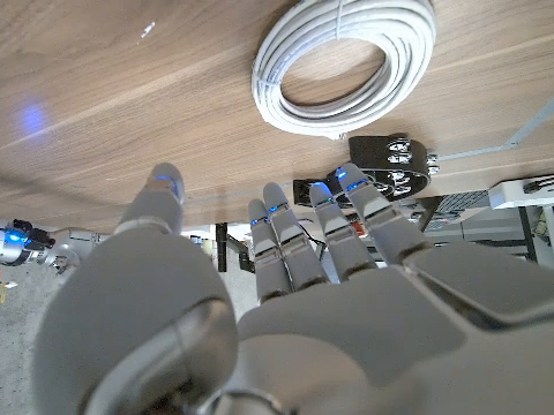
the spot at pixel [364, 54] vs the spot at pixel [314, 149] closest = The spot at pixel [364, 54].
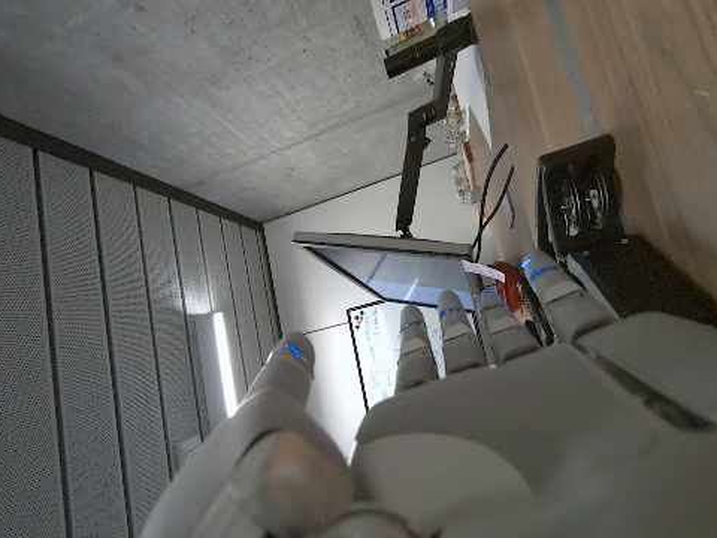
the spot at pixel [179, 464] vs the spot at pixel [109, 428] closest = The spot at pixel [109, 428].
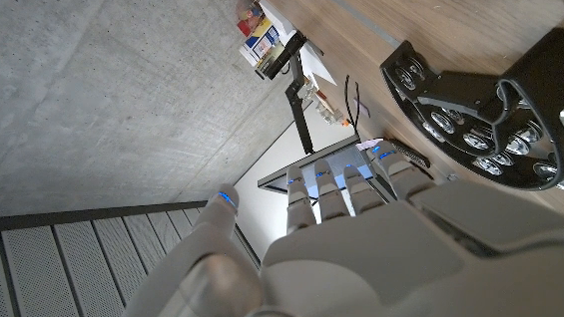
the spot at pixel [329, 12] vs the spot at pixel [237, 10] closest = The spot at pixel [329, 12].
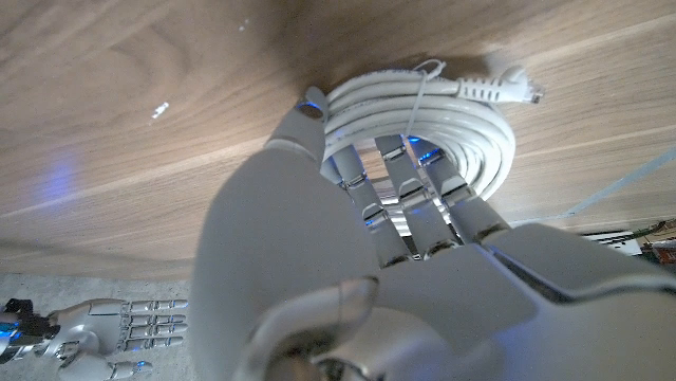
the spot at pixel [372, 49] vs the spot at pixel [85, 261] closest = The spot at pixel [372, 49].
